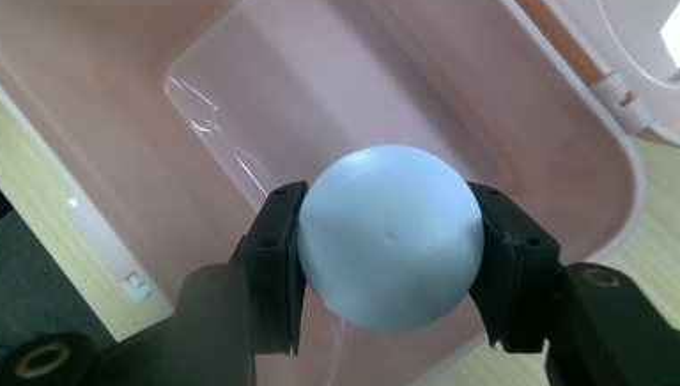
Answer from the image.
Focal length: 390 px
1. Tell me how far into the scene the pale blue ball at (390,238) sits, measured from the camera. In cm, please. Return JSON.
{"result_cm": 8.3}
2. Is the point at (108,162) in front of the point at (206,55), as seen from the camera? Return JSON.
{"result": true}
3. Verify: the point at (234,202) has smaller depth from the camera than the point at (468,238). Return JSON.
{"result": false}
4. Which is closer to the camera if you compare the point at (61,303) and the point at (512,291)? Return JSON.
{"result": "point at (512,291)"}
5. From the camera, how far is the point at (75,303)? In cm, please. Return JSON.
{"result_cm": 37.1}
6. What's the spatial distance between the pale blue ball at (390,238) and the point at (468,238)? In cm, please. Return JSON.
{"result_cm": 1.7}
7. Measure the point at (108,162) to the point at (61,303), straight line. In cm, please. Return JSON.
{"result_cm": 28.9}
